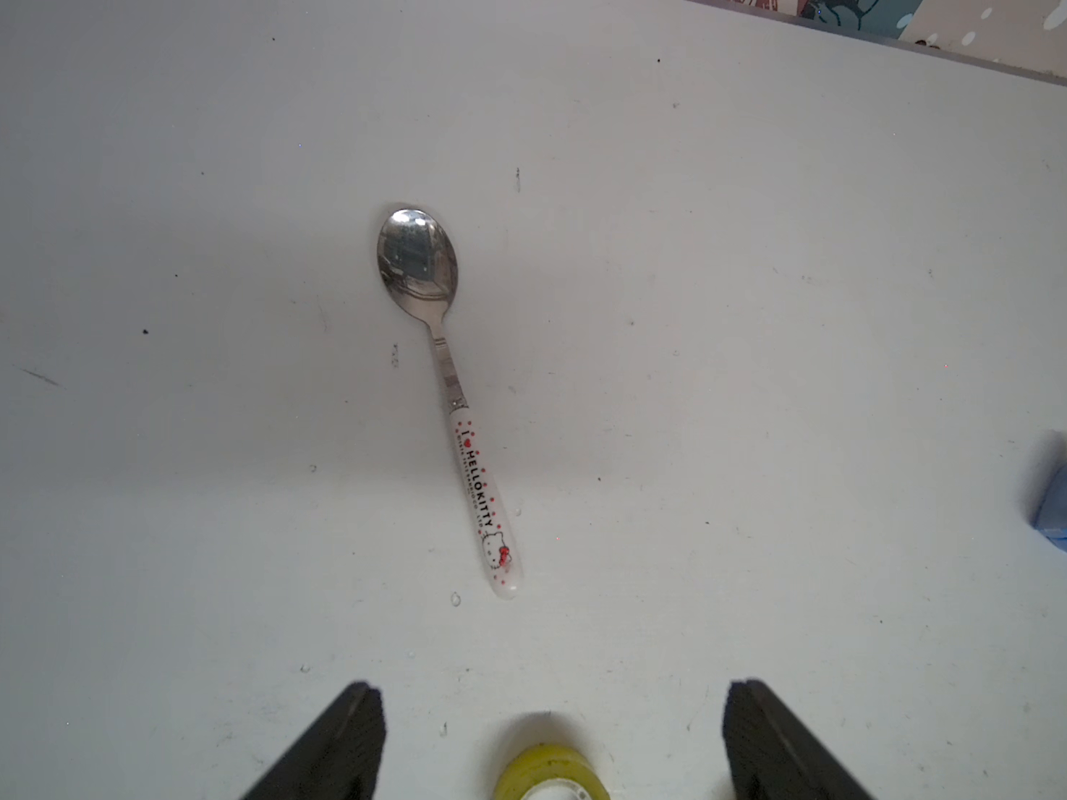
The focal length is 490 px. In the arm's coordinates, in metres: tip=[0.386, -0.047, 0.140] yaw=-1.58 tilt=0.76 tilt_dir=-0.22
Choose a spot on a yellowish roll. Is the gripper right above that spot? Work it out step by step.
Yellowish roll: pixel (544, 767)
Where the gripper would land: (500, 627)
Error right in the image ≈ 0.017 m
Error up in the image ≈ -0.048 m
Image right, in the arm's axes = (cos(yaw), sin(yaw)) = (cos(-1.58), sin(-1.58)) = (-0.009, -1.000)
Image up, in the arm's axes = (-sin(yaw), cos(yaw)) = (1.000, -0.009)
Move = error right * image right + error up * image up = 0.017 * (-0.009, -1.000) + (-0.048) * (1.000, -0.009) = (-0.048, -0.017) m
New position = tip + move = (0.386, -0.047) + (-0.048, -0.017) = (0.338, -0.064) m
Distance to move = sqrt((-0.048)^2 + (-0.017)^2) = 0.051 m
Lined up (within 0.02 m)? 0.051 >= 0.02, so no
